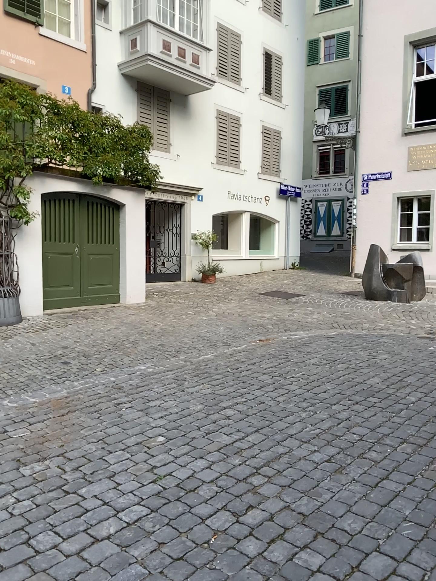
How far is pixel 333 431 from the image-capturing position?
354 centimetres

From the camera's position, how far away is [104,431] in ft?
11.5

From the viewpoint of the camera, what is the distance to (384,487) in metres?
2.74

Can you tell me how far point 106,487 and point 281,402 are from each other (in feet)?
6.14

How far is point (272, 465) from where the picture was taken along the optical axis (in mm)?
3006

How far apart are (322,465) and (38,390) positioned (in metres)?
2.71

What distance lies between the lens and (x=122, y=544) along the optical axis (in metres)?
2.23

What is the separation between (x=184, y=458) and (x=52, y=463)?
822 millimetres

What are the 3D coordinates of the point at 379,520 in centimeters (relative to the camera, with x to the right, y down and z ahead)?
(81, 116, 243)

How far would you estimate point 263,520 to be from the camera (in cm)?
242

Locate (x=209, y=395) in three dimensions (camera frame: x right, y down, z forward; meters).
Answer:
(-0.09, 0.95, 4.34)

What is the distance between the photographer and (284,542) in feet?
7.38

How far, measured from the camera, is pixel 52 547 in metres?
2.22

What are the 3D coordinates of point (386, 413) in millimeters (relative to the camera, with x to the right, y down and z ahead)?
(1347, 1002, 3893)

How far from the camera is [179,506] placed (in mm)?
2541
